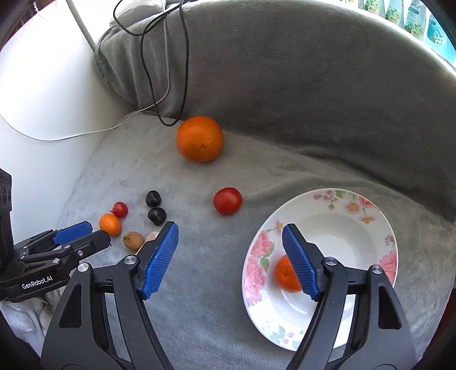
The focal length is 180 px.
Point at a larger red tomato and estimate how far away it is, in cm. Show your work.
Location: (228, 198)
Opposite edges: (215, 207), (241, 194)
Size in pixels = √((241 − 215)² + (207 − 194)²) = 29 px
Actual size ≈ 3.3 cm
Depth = focal length × actual size ÷ size in pixels = 180 × 3.3 ÷ 29 = 20.5 cm
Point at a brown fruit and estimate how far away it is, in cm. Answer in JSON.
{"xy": [133, 239], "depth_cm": 19.6}
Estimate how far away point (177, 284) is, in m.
0.179
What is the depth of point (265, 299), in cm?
14.1
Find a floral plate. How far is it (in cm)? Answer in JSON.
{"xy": [349, 229], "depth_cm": 16.1}
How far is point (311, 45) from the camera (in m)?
0.113
